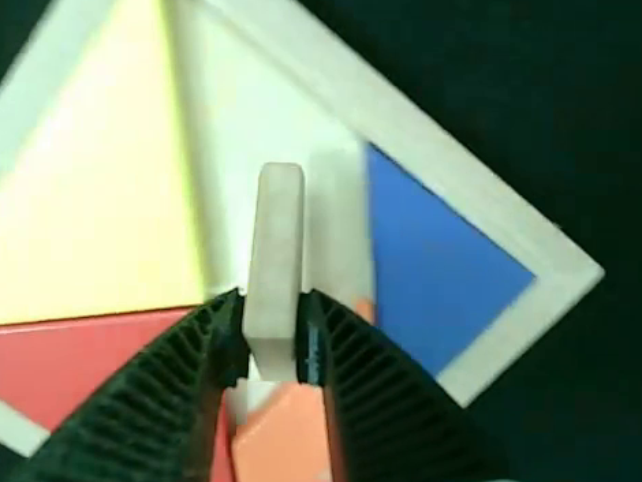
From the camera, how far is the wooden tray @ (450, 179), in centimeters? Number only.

13.6

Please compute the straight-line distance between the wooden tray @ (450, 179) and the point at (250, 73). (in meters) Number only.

0.049

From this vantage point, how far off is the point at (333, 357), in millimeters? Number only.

108

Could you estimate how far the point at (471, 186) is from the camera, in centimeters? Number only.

13.6

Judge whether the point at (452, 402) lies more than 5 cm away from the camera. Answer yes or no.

Yes.

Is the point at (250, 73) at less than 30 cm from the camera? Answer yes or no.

Yes.

